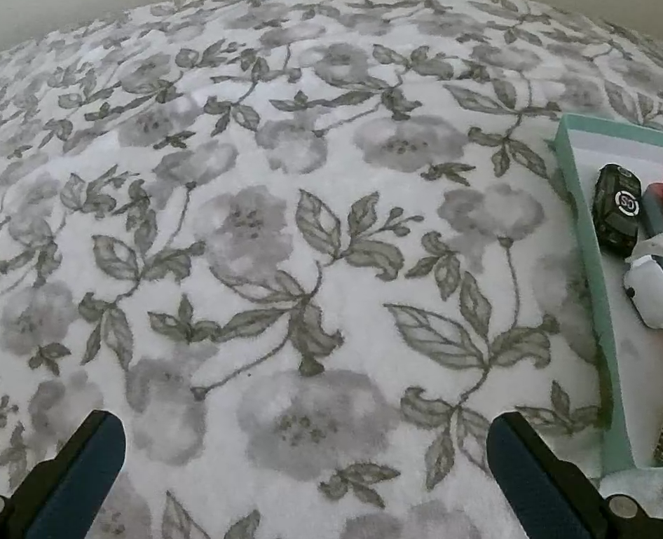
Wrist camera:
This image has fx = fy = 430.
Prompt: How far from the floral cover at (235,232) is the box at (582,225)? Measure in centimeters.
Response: Looks like 21.6 cm.

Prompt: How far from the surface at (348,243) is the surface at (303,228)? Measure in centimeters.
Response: Looks like 3.0 cm.

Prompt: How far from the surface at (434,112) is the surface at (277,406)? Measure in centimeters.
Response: Looks like 23.9 cm.

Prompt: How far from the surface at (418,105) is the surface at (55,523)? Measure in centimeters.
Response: Looks like 33.3 cm.

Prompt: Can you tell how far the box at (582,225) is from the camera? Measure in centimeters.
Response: 22.7 cm.

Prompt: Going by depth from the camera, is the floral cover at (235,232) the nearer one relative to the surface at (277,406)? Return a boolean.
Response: False

